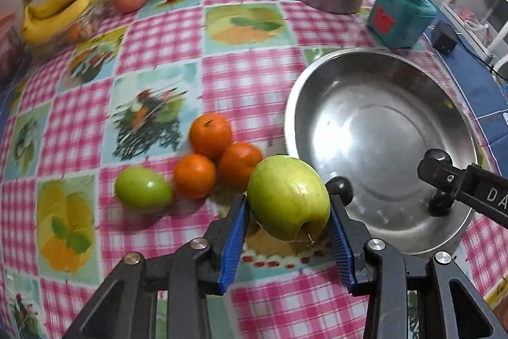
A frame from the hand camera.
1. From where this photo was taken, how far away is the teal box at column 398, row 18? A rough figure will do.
The scene depth at the teal box at column 398, row 18 is 27 cm.
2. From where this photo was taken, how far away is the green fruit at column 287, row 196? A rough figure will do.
The scene depth at the green fruit at column 287, row 196 is 10 cm.
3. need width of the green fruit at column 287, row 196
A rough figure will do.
From the image, the width of the green fruit at column 287, row 196 is estimated at 4 cm.
